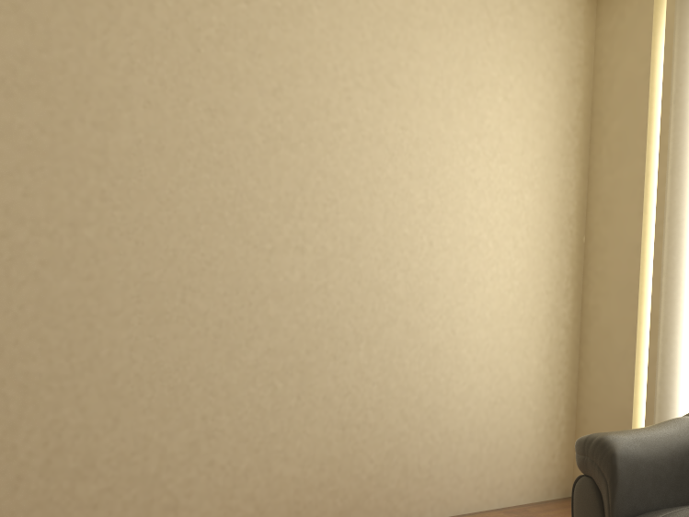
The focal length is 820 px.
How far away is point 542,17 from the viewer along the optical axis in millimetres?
4012

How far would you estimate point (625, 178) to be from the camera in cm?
403

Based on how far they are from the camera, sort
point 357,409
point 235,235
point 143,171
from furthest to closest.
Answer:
point 357,409 > point 235,235 > point 143,171

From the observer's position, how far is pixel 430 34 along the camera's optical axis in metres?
3.67

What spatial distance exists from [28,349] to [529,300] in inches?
92.8

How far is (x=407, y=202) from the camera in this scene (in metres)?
3.65

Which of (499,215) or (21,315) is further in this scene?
(499,215)

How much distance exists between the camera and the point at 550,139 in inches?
160

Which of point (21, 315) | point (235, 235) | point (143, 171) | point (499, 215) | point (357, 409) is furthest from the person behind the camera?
point (499, 215)

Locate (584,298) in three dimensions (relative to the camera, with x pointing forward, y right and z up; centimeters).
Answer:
(422, 123, -20)

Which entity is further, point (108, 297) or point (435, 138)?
point (435, 138)

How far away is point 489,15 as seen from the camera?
3.84 m

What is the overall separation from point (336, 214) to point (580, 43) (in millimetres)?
1678

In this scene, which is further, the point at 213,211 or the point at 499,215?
the point at 499,215

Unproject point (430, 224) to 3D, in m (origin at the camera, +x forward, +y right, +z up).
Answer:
(3.71, 0.39, 0.15)

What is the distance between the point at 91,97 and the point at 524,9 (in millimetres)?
2156

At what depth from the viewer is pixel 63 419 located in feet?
9.54

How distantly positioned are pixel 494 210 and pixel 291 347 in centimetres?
123

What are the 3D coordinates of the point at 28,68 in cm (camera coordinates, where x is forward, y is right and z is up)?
(279, -109, 66)

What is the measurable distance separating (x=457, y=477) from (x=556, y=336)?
2.90ft

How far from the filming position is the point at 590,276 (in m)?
4.20

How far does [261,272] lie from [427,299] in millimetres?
845

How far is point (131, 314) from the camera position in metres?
3.02
